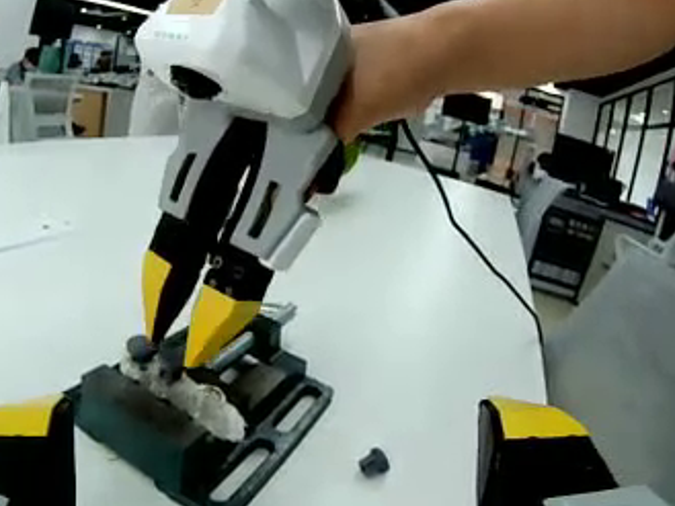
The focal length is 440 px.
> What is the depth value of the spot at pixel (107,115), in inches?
about 160.3 in
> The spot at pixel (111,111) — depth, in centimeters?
about 407.9 cm
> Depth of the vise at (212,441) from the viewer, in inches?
about 8.3 in
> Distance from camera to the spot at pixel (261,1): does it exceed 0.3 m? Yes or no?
no
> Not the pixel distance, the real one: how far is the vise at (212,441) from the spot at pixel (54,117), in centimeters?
about 321.7 cm
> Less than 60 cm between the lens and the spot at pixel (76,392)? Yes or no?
yes
